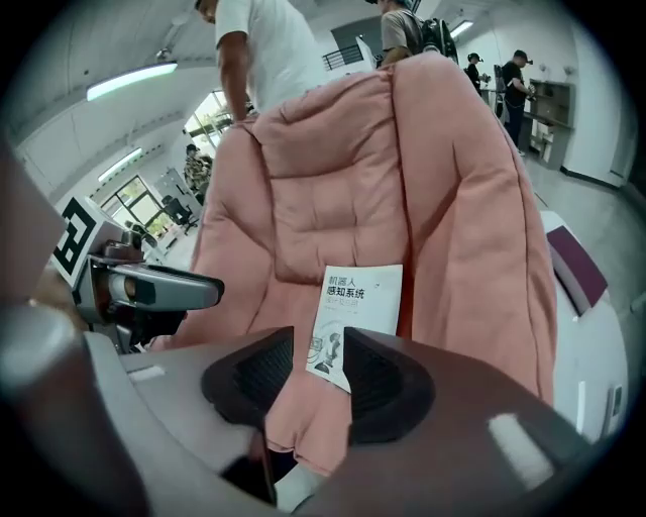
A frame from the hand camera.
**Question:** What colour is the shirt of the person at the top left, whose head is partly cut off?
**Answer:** White

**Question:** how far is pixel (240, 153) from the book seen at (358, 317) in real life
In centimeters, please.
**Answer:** 49.4cm.

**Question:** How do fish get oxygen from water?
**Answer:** Most fish take in oxygen from water through their gills.

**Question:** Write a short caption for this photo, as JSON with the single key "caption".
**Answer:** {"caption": "A booklet lies on a padded pink chair in a busy room, seen past a gripper"}

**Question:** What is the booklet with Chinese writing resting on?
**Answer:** The pink padded chair

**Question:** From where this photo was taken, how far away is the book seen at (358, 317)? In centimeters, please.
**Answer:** 29.8cm.

